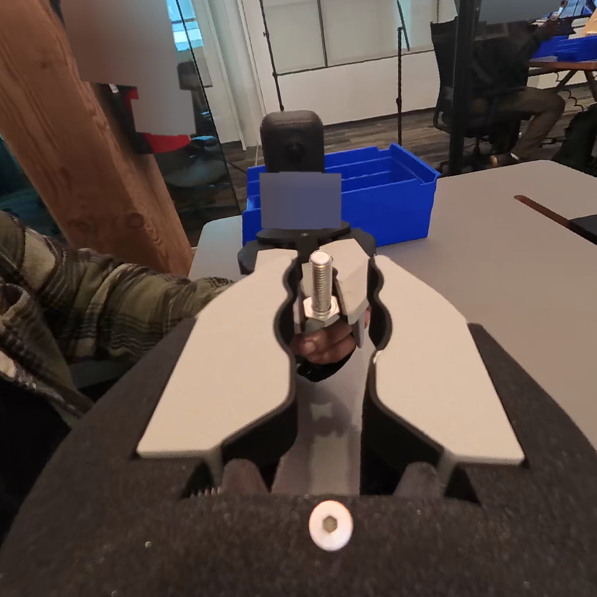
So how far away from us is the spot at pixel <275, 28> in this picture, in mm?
4178 mm

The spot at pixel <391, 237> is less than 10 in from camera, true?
No

